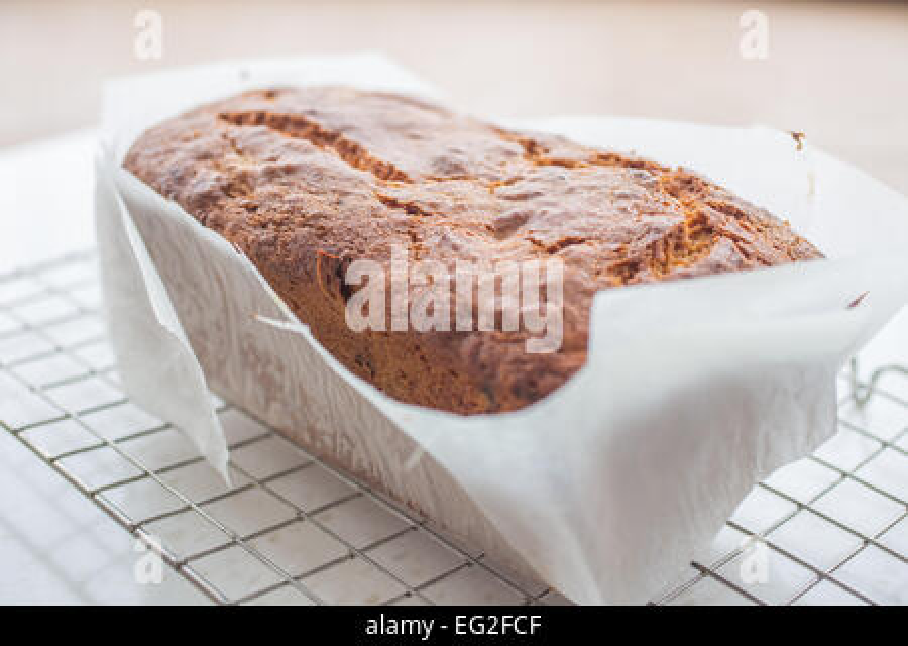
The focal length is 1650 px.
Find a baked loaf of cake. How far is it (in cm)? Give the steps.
Pixel: (440, 214)
Endpoints: (126, 166), (816, 257)
Apparent size = √((816 − 126)² + (257 − 166)²) = 696 px
Real size ≈ 20.0 cm
Depth = focal length × real size / apparent size = 1650 × 20.0 / 696 = 47.4 cm
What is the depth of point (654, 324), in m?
0.40
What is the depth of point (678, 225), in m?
0.45
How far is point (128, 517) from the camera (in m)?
0.47
